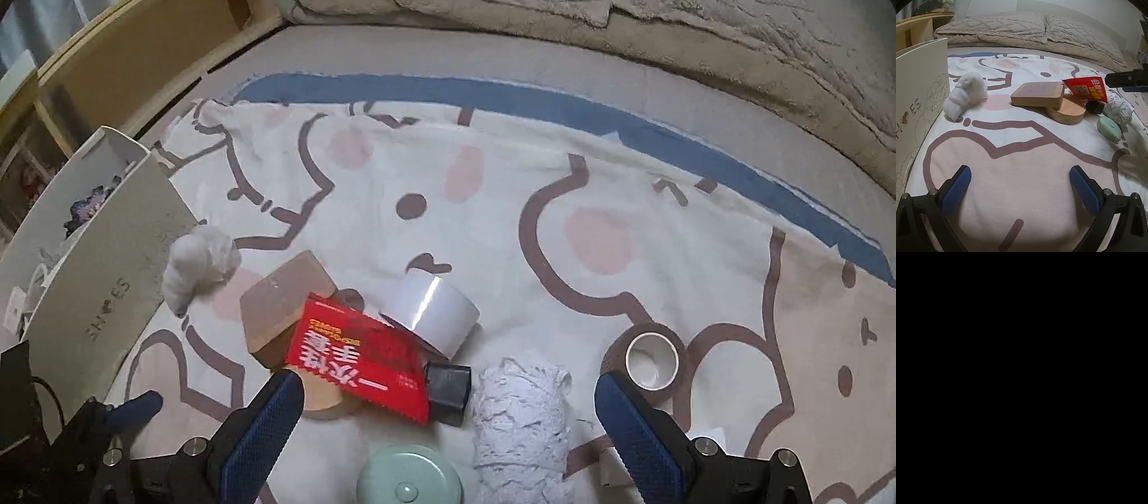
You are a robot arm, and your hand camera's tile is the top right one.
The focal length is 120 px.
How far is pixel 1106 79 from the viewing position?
11.5cm

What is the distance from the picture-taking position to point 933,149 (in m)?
0.109

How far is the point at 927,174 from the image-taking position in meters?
0.087

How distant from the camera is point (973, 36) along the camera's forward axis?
1.599 ft

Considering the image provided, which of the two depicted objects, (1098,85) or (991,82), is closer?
(1098,85)

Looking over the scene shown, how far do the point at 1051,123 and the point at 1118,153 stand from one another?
113 millimetres

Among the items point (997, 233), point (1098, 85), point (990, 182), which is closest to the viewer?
point (997, 233)

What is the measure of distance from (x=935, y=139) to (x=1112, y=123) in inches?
10.38

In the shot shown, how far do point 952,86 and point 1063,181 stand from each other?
0.819 ft

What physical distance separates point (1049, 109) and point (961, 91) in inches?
4.79

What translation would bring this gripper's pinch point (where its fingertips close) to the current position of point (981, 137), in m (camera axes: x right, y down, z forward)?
(-0.043, -0.029, 0.001)

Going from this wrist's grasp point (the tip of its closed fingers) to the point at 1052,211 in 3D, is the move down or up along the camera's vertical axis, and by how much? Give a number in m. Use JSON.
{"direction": "down", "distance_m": 0.030}

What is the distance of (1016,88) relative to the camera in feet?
0.685

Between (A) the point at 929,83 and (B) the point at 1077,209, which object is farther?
(A) the point at 929,83

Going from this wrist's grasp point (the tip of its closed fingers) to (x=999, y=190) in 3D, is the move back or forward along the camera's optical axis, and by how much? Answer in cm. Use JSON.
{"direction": "back", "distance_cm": 3.8}

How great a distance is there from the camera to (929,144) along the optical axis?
11.4 cm

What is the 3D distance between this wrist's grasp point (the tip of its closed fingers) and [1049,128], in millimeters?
56

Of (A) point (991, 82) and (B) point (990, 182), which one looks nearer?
(B) point (990, 182)

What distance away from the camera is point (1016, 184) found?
9.6 centimetres

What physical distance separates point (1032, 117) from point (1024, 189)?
9.4 centimetres

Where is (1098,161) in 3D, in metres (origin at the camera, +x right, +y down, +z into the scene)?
(0.092, 0.041, 0.117)

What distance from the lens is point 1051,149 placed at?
4.91 inches

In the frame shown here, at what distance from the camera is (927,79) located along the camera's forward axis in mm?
104

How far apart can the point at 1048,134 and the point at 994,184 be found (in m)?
0.083

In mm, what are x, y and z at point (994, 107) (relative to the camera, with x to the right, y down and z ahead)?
(-39, -27, 167)

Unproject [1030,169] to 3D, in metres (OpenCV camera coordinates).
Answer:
(0.008, 0.041, 0.107)

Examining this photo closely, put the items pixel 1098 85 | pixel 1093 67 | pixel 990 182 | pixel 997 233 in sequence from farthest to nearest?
1. pixel 1093 67
2. pixel 1098 85
3. pixel 990 182
4. pixel 997 233
